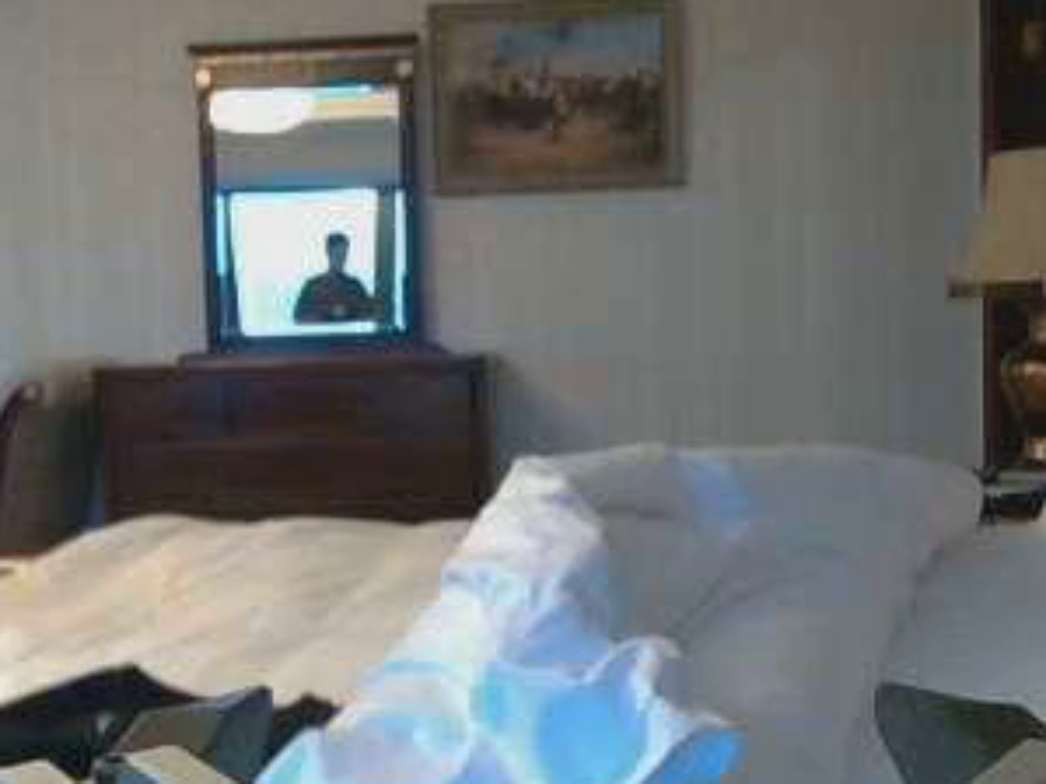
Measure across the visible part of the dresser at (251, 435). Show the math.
Physical span ≈ 111.5 cm
Edge pixels: (103, 435), (484, 435)
Span in pixels = 484 - 103 = 381 px
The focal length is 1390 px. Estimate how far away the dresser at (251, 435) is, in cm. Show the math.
Distance = focal length × physical span / span in pixels = 1390 × 111.5 / 381 = 406.8 cm
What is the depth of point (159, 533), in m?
2.382
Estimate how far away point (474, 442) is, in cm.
396.5
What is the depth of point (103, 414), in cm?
403.7
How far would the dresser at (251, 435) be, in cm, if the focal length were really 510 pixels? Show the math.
Distance = focal length × physical span / span in pixels = 510 × 111.5 / 381 = 149.3 cm
